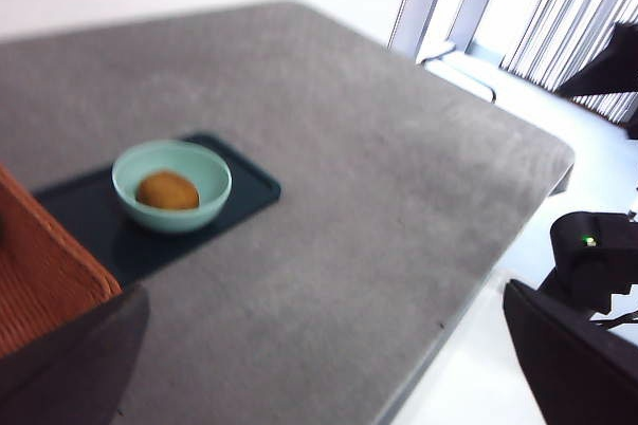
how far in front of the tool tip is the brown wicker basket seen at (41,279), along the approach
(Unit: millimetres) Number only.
255
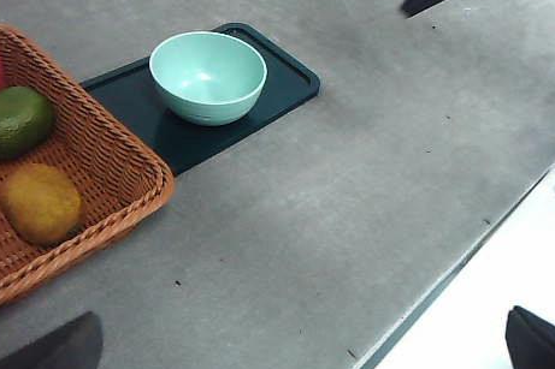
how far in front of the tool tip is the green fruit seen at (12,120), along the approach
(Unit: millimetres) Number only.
366
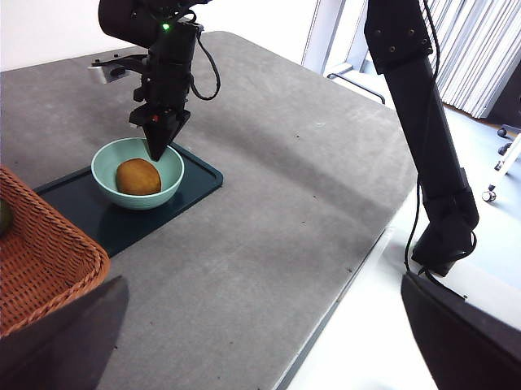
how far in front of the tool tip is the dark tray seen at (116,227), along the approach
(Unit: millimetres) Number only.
354
